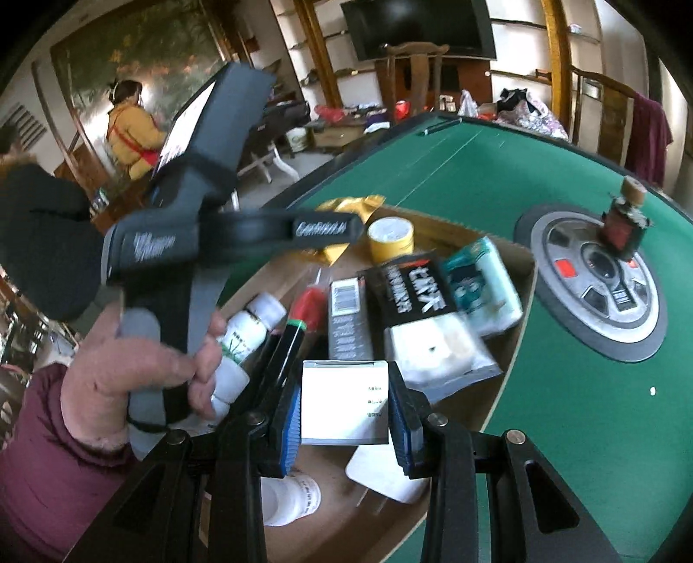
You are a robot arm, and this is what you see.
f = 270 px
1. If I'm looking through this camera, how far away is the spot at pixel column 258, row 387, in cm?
approximately 17.3 centimetres
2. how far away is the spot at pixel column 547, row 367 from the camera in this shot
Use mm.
approximately 151 millimetres
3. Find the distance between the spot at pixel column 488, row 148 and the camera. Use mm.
approximately 382 millimetres
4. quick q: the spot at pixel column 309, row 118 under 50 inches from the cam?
no
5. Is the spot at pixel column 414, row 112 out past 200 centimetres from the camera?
no
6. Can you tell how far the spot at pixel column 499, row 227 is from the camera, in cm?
approximately 25.1 centimetres
